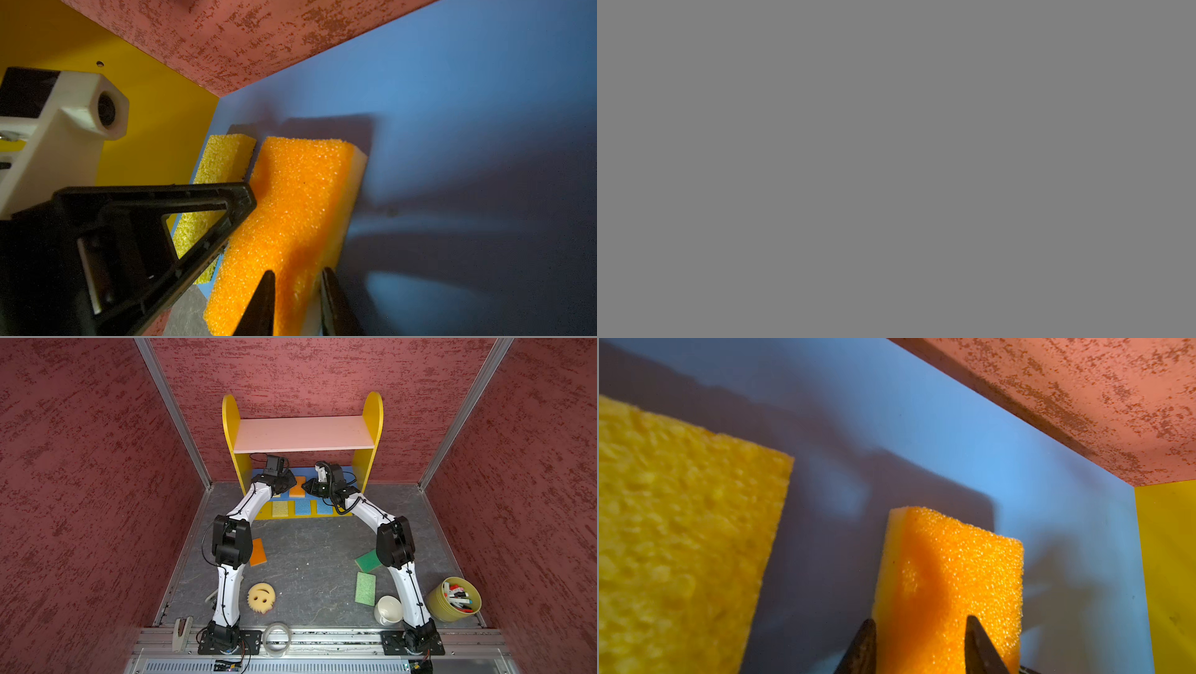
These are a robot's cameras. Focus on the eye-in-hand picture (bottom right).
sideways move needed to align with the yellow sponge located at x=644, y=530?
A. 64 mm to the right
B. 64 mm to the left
B
